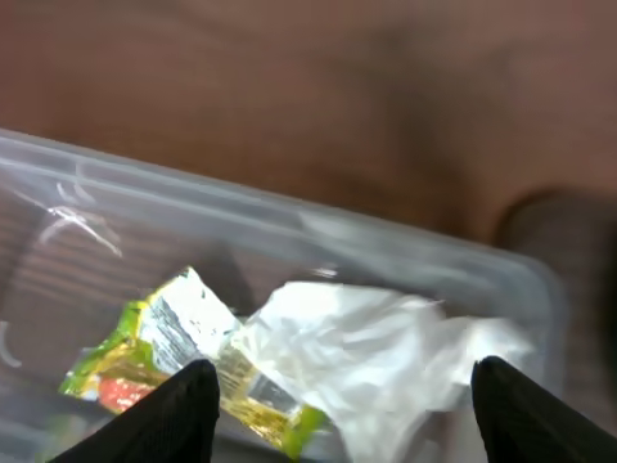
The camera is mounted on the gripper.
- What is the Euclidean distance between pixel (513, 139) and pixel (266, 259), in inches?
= 7.9
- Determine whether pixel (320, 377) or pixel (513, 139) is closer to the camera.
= pixel (320, 377)
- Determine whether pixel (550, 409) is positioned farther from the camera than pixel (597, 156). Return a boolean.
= False
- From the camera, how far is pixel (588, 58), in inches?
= 12.3
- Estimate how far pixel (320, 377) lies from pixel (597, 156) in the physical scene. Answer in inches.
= 10.0
